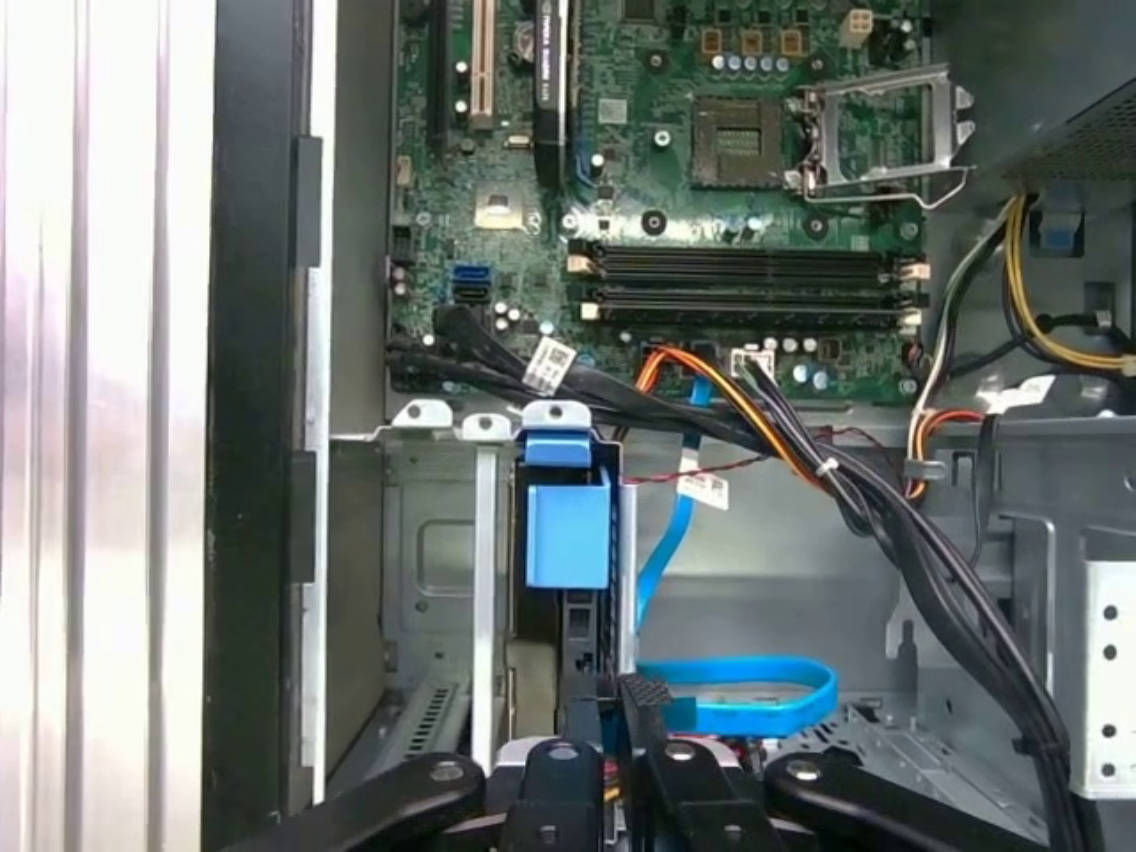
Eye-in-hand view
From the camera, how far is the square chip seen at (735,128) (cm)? Depth: 32.2 centimeters.
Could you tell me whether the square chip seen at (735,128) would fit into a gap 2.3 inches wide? yes
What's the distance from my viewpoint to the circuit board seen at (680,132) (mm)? Looks like 322 millimeters.
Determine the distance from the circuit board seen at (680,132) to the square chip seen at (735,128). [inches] It's about 1.0 inches.
